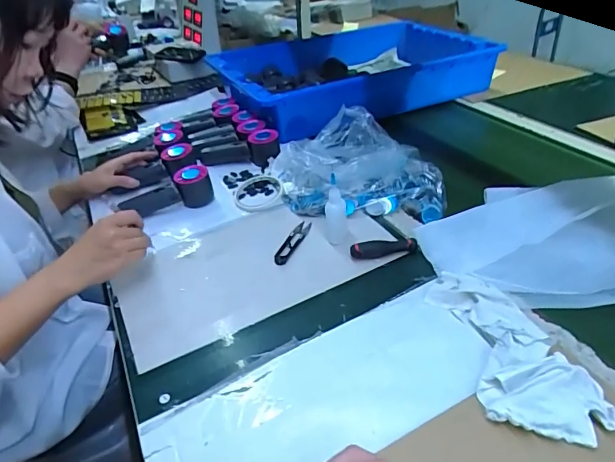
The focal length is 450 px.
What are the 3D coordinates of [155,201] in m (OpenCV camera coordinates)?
(-0.257, -0.050, 0.754)

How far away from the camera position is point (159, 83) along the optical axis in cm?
141.0

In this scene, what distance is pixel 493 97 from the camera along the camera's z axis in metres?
1.123

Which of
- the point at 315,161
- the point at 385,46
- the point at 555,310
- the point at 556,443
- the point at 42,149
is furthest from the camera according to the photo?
the point at 385,46

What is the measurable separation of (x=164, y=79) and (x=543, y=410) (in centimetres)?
134.1

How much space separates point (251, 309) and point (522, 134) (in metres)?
0.676

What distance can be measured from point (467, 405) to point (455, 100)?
0.829 meters

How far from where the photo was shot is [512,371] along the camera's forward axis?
424mm

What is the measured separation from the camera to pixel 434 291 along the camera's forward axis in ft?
1.784

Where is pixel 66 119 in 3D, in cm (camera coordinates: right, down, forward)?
(-59.0, -27.4, 109.1)

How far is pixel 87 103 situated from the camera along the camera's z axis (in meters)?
1.222

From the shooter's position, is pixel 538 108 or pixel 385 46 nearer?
pixel 538 108

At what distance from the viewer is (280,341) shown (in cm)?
50.8

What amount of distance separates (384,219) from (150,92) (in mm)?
843

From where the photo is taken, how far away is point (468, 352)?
487 mm

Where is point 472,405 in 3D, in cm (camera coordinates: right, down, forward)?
(15.7, 16.5, 42.2)

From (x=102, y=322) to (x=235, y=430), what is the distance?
36.3 cm

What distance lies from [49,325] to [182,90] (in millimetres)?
883

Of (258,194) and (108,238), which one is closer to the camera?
(108,238)

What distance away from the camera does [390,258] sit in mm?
615

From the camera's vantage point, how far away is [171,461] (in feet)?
1.366

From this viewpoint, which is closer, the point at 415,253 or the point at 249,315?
the point at 249,315

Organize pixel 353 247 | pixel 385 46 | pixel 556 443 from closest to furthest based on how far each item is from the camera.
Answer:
pixel 556 443 < pixel 353 247 < pixel 385 46
